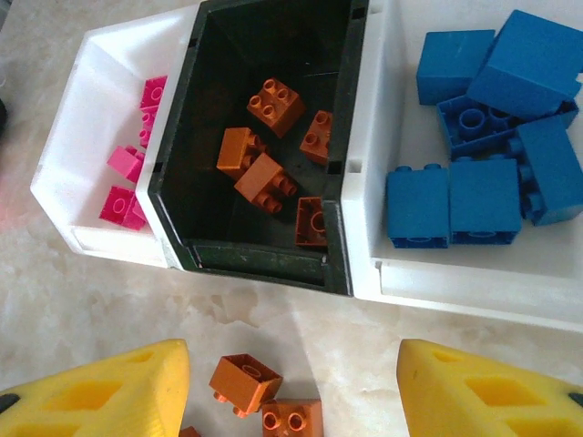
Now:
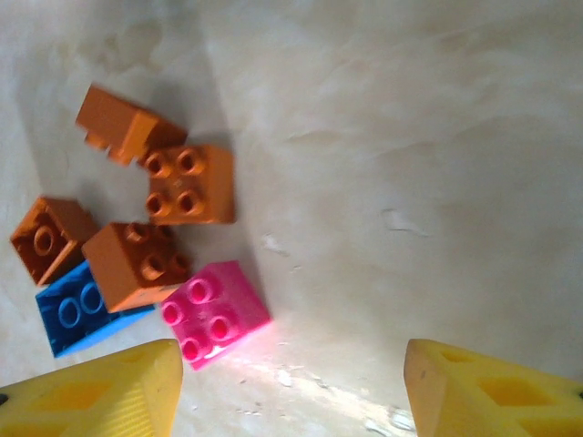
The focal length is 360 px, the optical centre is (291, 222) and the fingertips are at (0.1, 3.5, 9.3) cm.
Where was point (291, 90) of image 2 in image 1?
[360, 355]
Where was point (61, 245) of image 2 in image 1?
out of view
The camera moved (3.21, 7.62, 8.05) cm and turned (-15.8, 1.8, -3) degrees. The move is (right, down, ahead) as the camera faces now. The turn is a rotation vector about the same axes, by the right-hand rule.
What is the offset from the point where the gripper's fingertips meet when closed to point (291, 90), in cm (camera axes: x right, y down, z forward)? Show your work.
Match in image 1: (360, 355)
Lens distortion: small
With the camera's turn undone = (360, 355) rotated by (15.8, -1.8, 3) degrees = (340, 253)
Parallax in y = 253 - 90 = 163 px
Pixels from centre = 253 - 222 = 31 px
Depth = (focal length * move down - pixels from centre * move ahead) / parallax = (360 * 7.62 - 31 * 8.05) / 163 = (2743.2 - 249.55) / 163 = 2493.65 / 163 = 15.3 cm
Right of the camera = (x - centre x) * depth / focal length = (291 - 291) * 15.3 / 360 = 0.0 cm
Down from the camera = (y - centre y) * depth / focal length = (90 - 222) * 15.3 / 360 = -5.6 cm
From the fingertips = (right, down, depth) - fingertips = (0.0, -5.6, 15.3) - (0.1, 3.5, 9.3) = (-0.1, -9.1, 6.0) cm
Would closing now pinch that exact spot? no
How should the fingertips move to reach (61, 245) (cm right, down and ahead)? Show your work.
Match in image 1: out of view, so can't triangulate
Depth ~ 16.9 cm
Right of the camera ~ -11.0 cm
Down from the camera ~ 1.1 cm
From the fingertips = (right, down, depth) - fingertips = (-11.0, 1.1, 16.9) - (0.1, 3.5, 9.3) = (-11.1, -2.4, 7.6) cm
Would closing now pinch that exact spot? no
